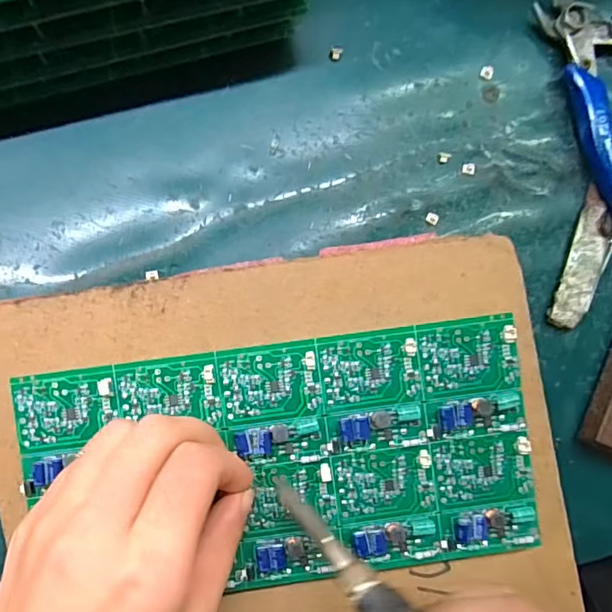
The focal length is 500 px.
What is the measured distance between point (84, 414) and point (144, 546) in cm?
9.1

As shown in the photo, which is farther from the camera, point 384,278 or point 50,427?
point 384,278

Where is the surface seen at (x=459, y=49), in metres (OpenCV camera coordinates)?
(0.074, -0.123, 0.293)

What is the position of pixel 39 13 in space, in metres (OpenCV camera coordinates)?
(-0.111, -0.115, 0.220)

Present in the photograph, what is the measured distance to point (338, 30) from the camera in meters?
0.28

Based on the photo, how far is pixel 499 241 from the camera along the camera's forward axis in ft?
0.84

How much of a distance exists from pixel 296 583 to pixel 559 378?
17.1 centimetres

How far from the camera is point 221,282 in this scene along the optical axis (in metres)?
0.23

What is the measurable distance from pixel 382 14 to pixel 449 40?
0.04m

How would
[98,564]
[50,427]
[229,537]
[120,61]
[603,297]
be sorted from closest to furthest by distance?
1. [98,564]
2. [229,537]
3. [50,427]
4. [120,61]
5. [603,297]

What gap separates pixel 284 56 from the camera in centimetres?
27.7

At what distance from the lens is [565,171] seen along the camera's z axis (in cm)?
29.0

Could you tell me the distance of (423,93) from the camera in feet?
0.94

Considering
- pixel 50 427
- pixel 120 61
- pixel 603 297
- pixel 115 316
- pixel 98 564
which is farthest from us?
pixel 603 297

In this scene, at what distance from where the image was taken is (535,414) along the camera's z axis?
0.24m

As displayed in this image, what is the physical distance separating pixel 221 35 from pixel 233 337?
0.14 meters

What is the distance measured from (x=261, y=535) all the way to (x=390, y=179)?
18.6cm

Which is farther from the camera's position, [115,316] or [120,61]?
[120,61]

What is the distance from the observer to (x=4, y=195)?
0.24 metres

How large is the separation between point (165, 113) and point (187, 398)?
0.469ft

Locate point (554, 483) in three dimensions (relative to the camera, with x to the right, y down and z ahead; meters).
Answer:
(0.118, 0.087, 0.239)

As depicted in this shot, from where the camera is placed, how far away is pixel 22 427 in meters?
0.20
